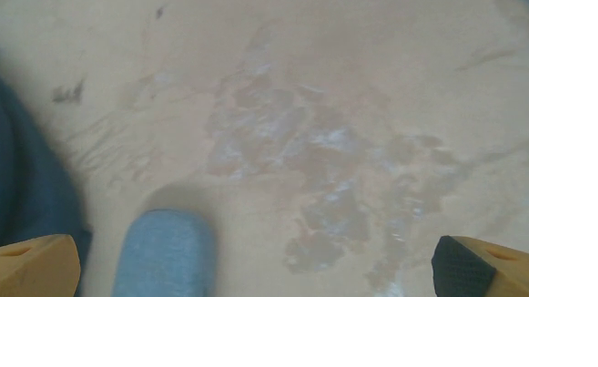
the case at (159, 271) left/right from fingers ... 2.3in left.
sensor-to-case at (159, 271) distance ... 8.4in.
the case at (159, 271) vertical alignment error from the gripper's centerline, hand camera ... 4.0in down.
